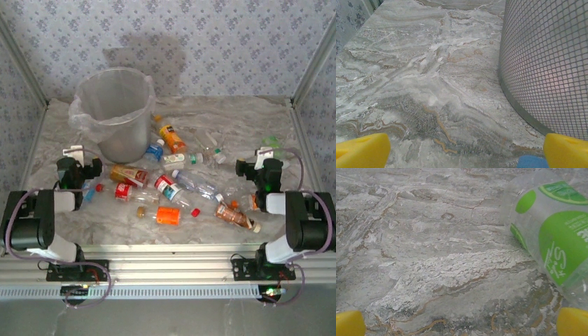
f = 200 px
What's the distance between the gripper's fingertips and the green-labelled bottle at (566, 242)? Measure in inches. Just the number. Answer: 3.8
